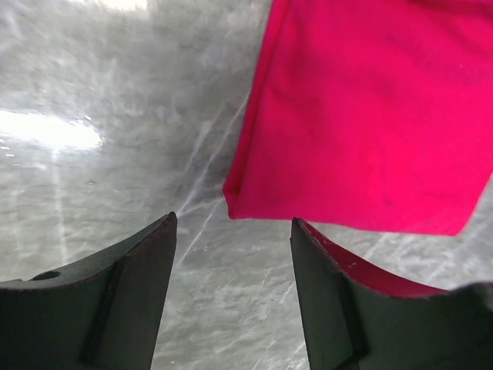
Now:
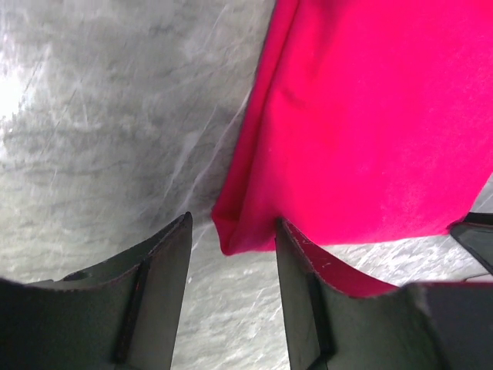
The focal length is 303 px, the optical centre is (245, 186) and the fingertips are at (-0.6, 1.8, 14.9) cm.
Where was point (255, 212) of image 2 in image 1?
[255, 186]
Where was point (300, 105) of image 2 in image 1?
[286, 101]
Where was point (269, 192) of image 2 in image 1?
[265, 171]
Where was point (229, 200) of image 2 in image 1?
[235, 177]
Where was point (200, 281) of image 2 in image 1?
[214, 251]
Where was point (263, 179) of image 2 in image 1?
[260, 159]
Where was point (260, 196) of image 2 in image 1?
[257, 175]
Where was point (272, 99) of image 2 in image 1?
[264, 96]
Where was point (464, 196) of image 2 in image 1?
[465, 196]
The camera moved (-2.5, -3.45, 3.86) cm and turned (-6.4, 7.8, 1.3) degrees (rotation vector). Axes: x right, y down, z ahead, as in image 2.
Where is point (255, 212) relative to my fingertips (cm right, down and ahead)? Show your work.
Match in image 1: (255, 186)
Lens distortion: small
With the camera's turn undone = (255, 186) rotated by (6.4, -7.8, -1.3) degrees = (213, 152)
Parallax in y = 152 - 212 = -60 px
Pixels from centre = 152 - 186 = -34 px
Depth = (focal length * move down - pixels from centre * move ahead) / parallax = (303 * (-3.45) - (-34) * 3.86) / (-60) = (-1045.35 - (-131.24)) / (-60) = -914.11 / (-60) = 15.2 cm
Right of the camera = (x - centre x) * depth / focal length = (255 - 245) * 15.2 / 303 = 0.5 cm
Down from the camera = (y - centre y) * depth / focal length = (212 - 186) * 15.2 / 303 = 1.3 cm
From the fingertips = (right, down, depth) - fingertips = (0.5, 1.3, 15.2) - (-0.6, 1.8, 14.9) = (1.1, -0.5, 0.3) cm
Would closing now pinch that exact spot? maybe
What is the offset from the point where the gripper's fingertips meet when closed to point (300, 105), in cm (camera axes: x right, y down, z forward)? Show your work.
Match in image 1: (286, 101)
Lens distortion: small
With the camera's turn undone = (286, 101) rotated by (6.4, -7.8, -1.3) degrees = (243, 64)
Parallax in x = 243 - 300 = -57 px
Pixels from centre = 243 - 245 = -2 px
Depth = (focal length * move right - pixels from centre * move ahead) / parallax = (303 * (-2.5) - (-2) * 3.86) / (-57) = (-757.5 - (-7.72)) / (-57) = -749.78 / (-57) = 13.2 cm
Right of the camera = (x - centre x) * depth / focal length = (300 - 245) * 13.2 / 303 = 2.4 cm
Down from the camera = (y - centre y) * depth / focal length = (105 - 186) * 13.2 / 303 = -3.5 cm
From the fingertips = (right, down, depth) - fingertips = (2.4, -3.5, 13.2) - (-0.6, 1.8, 14.9) = (3.0, -5.3, -1.7) cm
Would closing now pinch that exact spot? no
